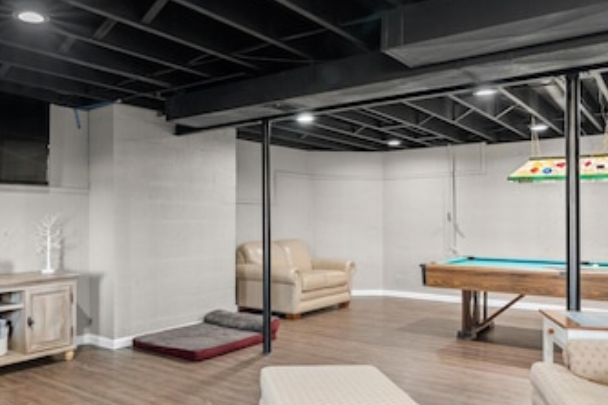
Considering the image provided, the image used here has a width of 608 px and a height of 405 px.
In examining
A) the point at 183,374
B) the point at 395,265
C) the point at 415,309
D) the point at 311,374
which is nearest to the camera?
the point at 311,374

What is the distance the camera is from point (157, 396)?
3.71m

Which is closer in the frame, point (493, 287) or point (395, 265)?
point (493, 287)

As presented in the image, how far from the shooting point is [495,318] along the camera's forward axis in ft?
22.6

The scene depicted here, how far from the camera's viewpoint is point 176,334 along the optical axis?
543 cm

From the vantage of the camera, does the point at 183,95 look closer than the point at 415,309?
Yes

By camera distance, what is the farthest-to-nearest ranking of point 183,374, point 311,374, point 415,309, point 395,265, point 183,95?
point 395,265 > point 415,309 > point 183,95 > point 183,374 > point 311,374

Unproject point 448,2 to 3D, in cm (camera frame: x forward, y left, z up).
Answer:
(314, -80, 115)

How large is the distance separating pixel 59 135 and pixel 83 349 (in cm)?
233

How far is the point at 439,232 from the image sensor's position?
9.10m

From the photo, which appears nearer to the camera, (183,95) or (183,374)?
(183,374)

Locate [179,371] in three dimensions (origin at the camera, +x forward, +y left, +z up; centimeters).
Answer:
(440, 114, -154)

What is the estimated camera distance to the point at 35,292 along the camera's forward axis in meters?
4.29

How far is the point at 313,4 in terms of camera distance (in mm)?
3166

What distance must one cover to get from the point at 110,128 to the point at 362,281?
569cm

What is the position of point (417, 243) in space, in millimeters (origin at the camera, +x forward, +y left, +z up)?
(9263, -1894, -739)

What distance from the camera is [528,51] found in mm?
3342

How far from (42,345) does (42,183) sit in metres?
1.63

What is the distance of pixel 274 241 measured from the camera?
26.1 feet

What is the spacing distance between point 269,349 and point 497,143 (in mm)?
5490

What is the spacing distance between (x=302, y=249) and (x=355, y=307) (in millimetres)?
1218

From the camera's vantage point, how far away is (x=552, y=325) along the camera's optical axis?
433cm

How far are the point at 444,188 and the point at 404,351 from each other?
4288mm
